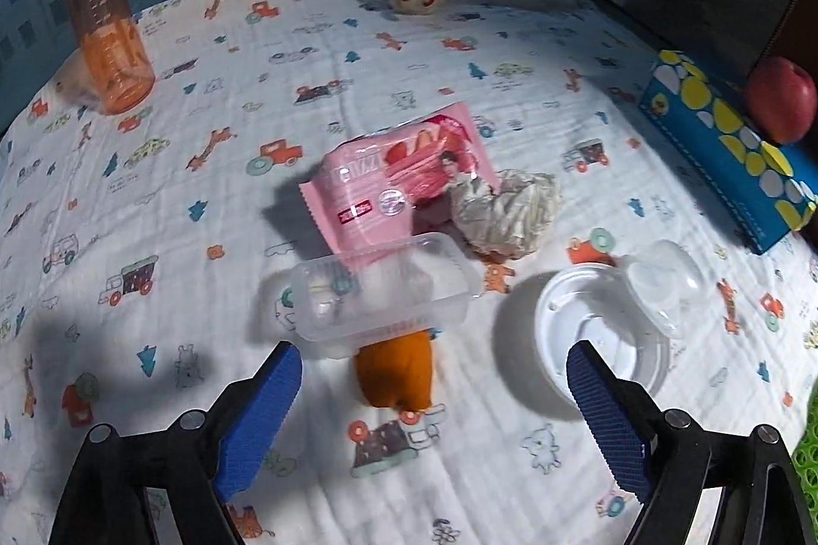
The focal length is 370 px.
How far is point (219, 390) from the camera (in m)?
0.164
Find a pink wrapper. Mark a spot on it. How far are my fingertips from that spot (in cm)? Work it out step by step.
Where the fingertips would meet: at (431, 342), depth ≈ 13.1 cm
Pink wrapper: at (397, 187), depth ≈ 22.0 cm
Ahead = object depth − fingertip depth = 22.0 − 13.1 = 8.9 cm
Right of the fingertips ≈ -2.1 cm
Down from the fingertips ≈ -7.1 cm
Distance = √(ahead² + right² + down²) = √(8.9² + (-2.1)² + (-7.1)²) = 11.6 cm
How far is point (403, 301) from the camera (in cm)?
20.3
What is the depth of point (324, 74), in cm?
31.6
